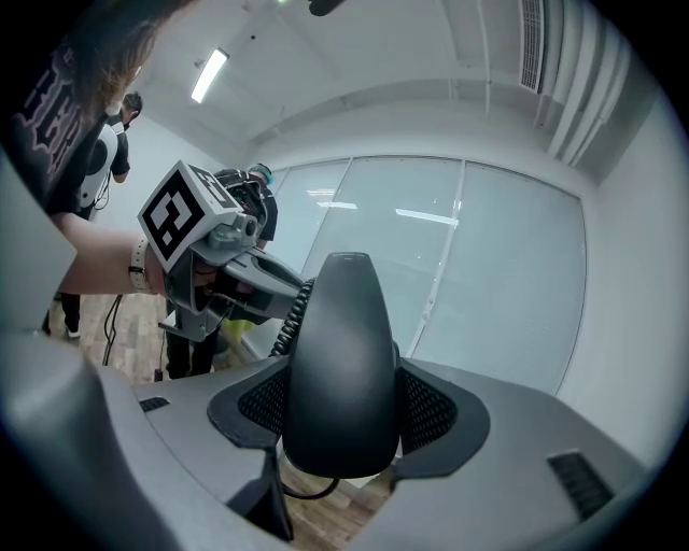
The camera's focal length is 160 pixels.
In this image, the depth of point (443,341) is roughly 0.84 m.
The distance separating point (443,341) and point (441,157) is roughly 1.41 m.
The nearer to the camera, of point (233,139) and point (336,214), is point (336,214).
The distance between the lens and point (255,143) is 2.75 m.
The depth of point (441,157) is 1.07 m.
The distance of point (336,214) from point (292,210) is about 0.62 m.
The actual distance between point (255,143) and point (233,139) is close to 0.51 m.
